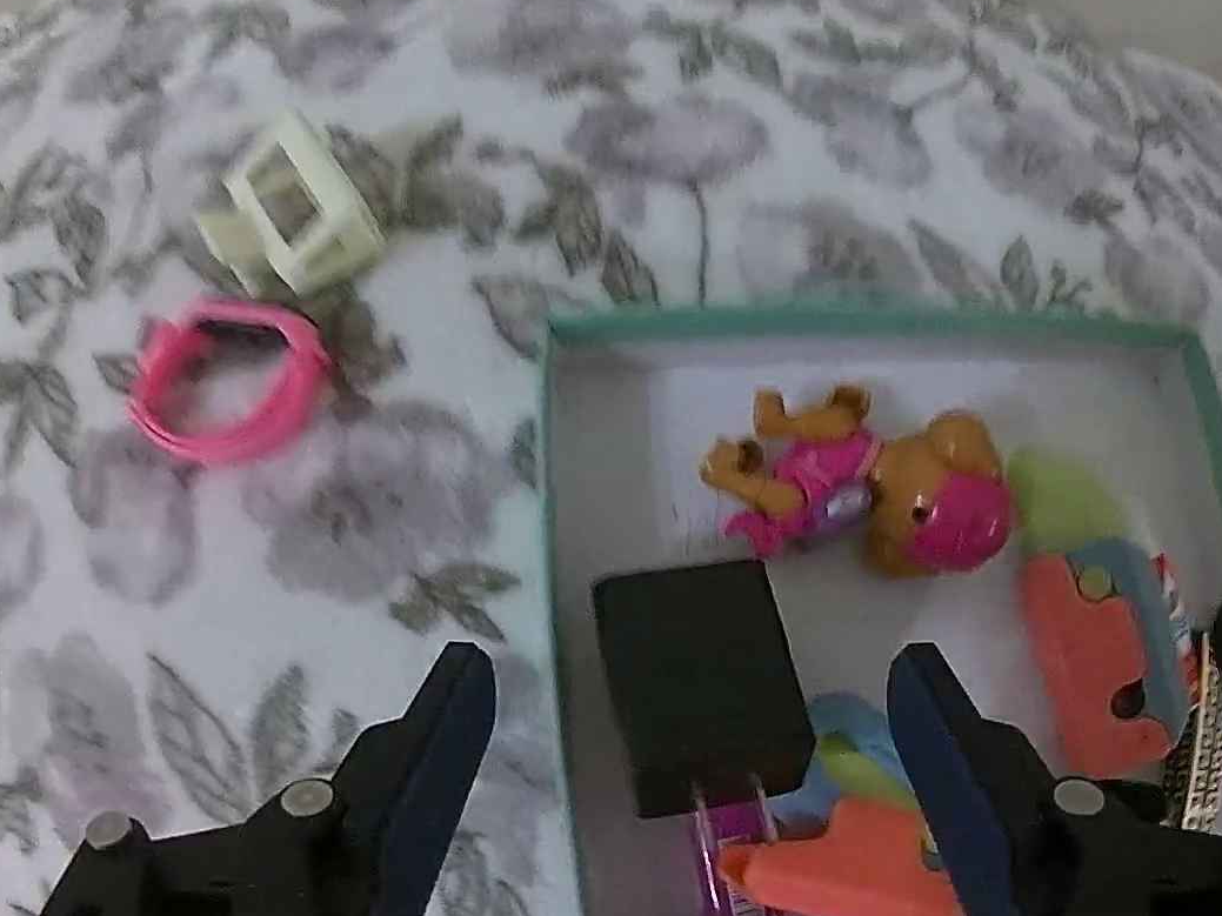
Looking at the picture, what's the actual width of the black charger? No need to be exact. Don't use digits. Thirty-nine millimetres
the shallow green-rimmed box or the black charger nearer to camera The black charger
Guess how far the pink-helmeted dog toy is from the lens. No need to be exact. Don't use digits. One hundred eighty millimetres
